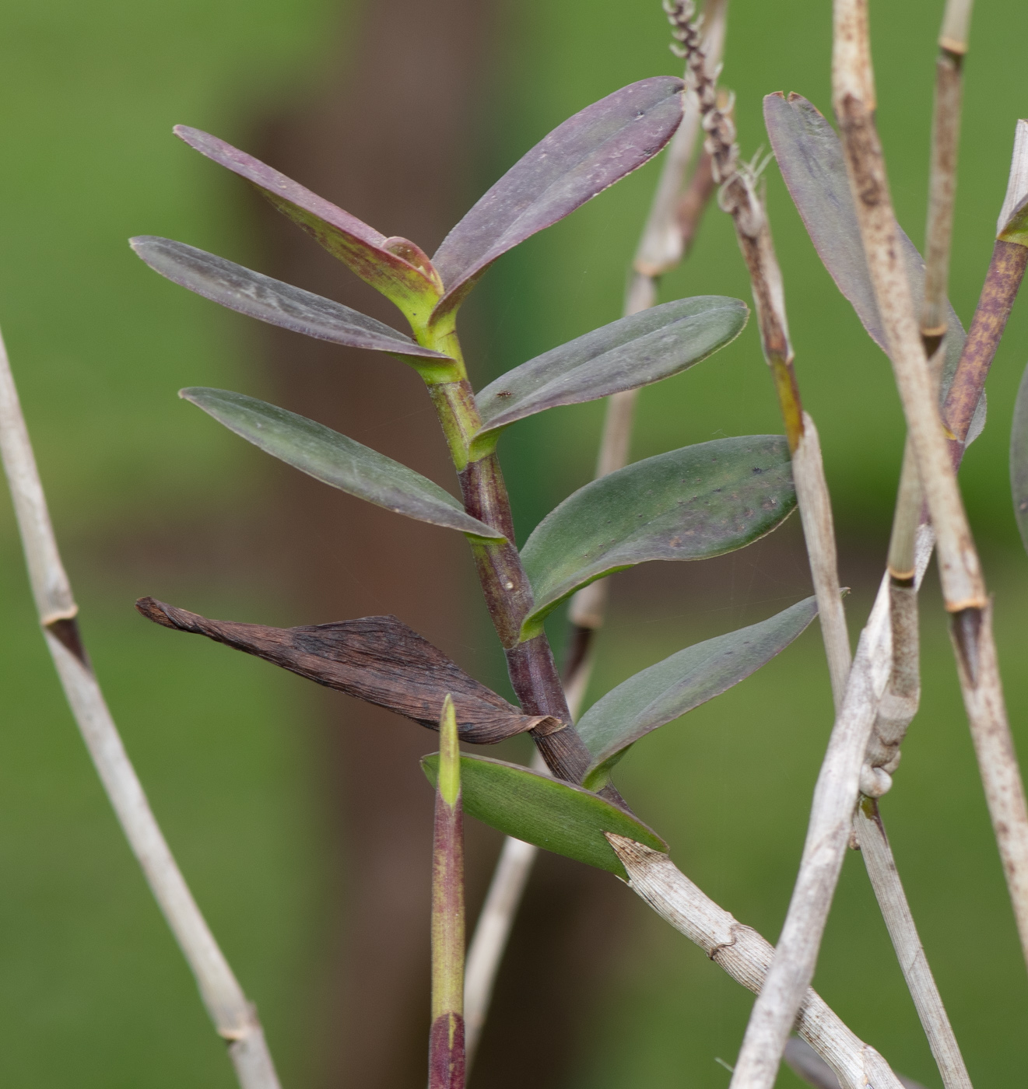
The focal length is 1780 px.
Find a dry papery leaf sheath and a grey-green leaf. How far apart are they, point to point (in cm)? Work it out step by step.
Dry papery leaf sheath: pixel (368, 667), depth ≈ 24.7 cm
Grey-green leaf: pixel (842, 228), depth ≈ 27.1 cm
Difference in the image plane ≈ 9.6 cm
Depth difference = 27.1 - 24.7 = 2.4 cm
Total distance = √(difference in the image plane² + depth difference²) = √(9.6² + 2.4²) = 9.9 cm
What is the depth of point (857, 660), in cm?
24.6
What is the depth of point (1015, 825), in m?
0.221
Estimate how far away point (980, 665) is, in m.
0.222
